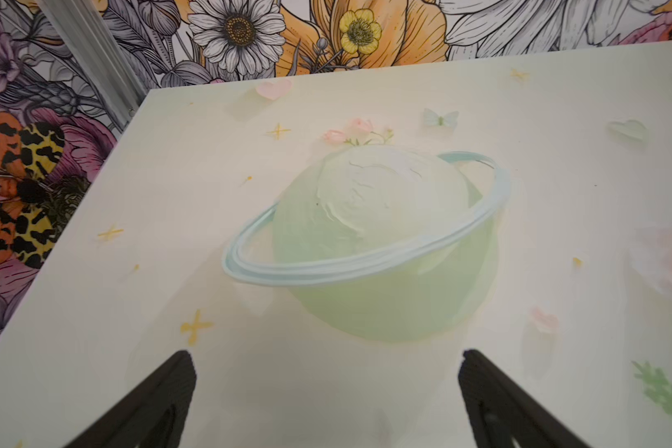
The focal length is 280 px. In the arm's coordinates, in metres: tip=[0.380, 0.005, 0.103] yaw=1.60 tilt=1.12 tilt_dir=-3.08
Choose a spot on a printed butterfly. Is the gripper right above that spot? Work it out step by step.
Printed butterfly: at (7, 227)
Going straight down, the gripper lands at: (341, 396)
Error right in the image ≈ -0.299 m
Error up in the image ≈ 0.124 m
Image right, in the arm's axes = (cos(yaw), sin(yaw)) = (cos(1.60), sin(1.60)) = (-0.029, 1.000)
Image up, in the arm's axes = (-sin(yaw), cos(yaw)) = (-1.000, -0.029)
Move = error right · image right + error up · image up = -0.299 · (-0.029, 1.000) + 0.124 · (-1.000, -0.029) = (-0.115, -0.303) m
New position = tip + move = (0.380, 0.005) + (-0.115, -0.303) = (0.265, -0.298) m
Distance to move = √((-0.115)² + (-0.303)²) = 0.324 m
Lined up (within 0.02 m)? 0.324 ≥ 0.02, so no
